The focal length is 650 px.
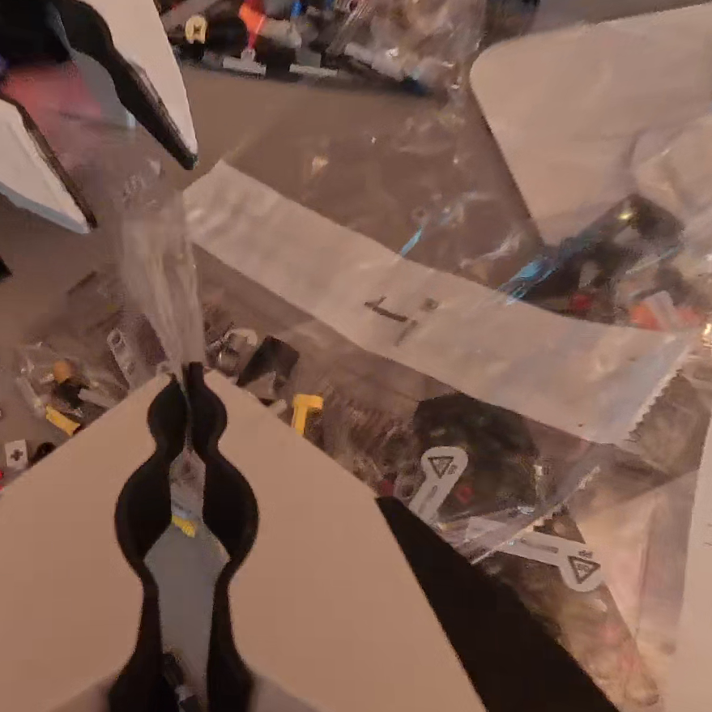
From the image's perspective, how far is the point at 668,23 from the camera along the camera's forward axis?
1.269 feet

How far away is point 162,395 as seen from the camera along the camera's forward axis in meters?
0.115

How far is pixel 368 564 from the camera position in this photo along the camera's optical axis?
0.277ft

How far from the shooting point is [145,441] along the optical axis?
0.101 metres

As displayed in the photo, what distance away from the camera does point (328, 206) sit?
30.6cm

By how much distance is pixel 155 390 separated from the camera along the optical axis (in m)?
0.115

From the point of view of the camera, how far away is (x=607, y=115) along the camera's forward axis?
34.8cm

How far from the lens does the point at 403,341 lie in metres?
0.255

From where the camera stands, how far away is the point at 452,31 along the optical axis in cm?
34.9

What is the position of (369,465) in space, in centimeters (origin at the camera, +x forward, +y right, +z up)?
(22.7, 0.2, -3.9)

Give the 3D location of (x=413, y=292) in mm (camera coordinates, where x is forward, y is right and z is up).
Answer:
(267, 18, 22)
